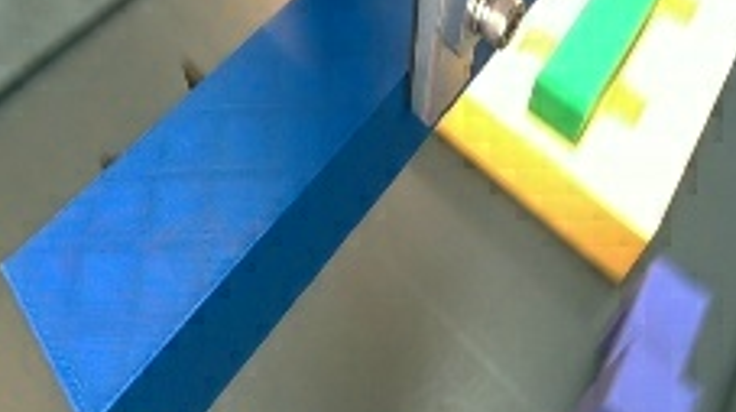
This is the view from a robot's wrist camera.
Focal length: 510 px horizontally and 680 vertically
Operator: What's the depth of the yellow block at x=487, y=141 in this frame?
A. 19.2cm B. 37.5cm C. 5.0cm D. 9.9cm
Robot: B
